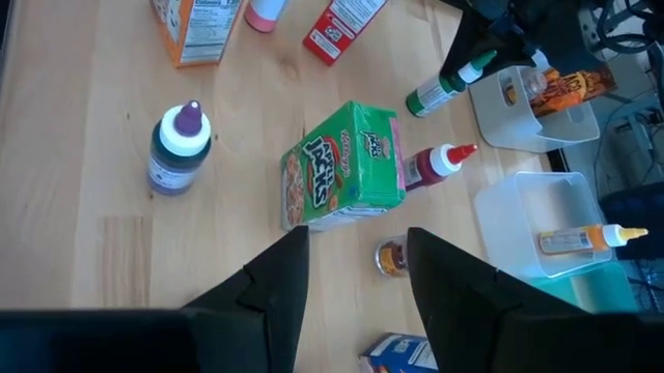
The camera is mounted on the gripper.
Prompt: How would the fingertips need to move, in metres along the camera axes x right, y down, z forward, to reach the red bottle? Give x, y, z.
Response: (0.084, -0.037, 0.200)

